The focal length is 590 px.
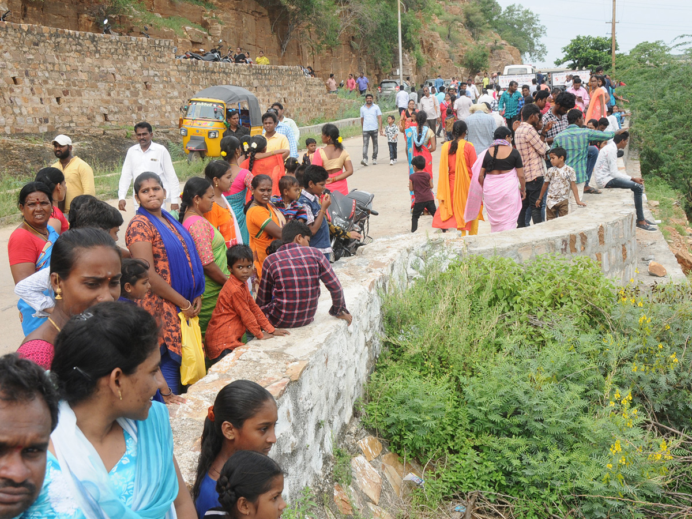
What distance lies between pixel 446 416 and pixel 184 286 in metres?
2.00

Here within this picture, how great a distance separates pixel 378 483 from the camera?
11.9ft

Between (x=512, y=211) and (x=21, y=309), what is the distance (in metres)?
5.56

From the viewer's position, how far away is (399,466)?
3.94m

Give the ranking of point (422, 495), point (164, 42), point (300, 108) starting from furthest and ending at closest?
point (300, 108), point (164, 42), point (422, 495)

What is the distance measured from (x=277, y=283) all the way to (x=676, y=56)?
61.4ft

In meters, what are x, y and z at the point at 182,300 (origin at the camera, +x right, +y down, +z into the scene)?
(-0.90, 0.22, 3.27)

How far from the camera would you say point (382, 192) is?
12.0m

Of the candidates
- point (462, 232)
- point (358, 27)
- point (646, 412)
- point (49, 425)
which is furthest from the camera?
point (358, 27)

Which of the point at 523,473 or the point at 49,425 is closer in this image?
the point at 49,425

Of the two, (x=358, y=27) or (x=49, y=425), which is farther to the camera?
(x=358, y=27)

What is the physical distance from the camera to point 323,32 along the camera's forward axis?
34781 mm

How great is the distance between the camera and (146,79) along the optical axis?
18.9 m

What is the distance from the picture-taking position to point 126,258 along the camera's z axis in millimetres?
3266

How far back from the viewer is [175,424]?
2492 millimetres

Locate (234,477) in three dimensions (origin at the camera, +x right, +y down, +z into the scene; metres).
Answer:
(-0.38, 0.75, 2.04)

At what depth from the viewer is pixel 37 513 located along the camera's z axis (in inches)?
55.3

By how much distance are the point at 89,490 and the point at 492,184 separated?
6227mm

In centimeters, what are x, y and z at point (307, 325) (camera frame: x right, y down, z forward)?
(-24, 41, 366)

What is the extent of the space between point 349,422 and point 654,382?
2628mm

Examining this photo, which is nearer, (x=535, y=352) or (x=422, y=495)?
(x=422, y=495)

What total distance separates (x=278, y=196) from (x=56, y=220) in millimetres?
2158

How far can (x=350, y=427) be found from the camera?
3.86 meters
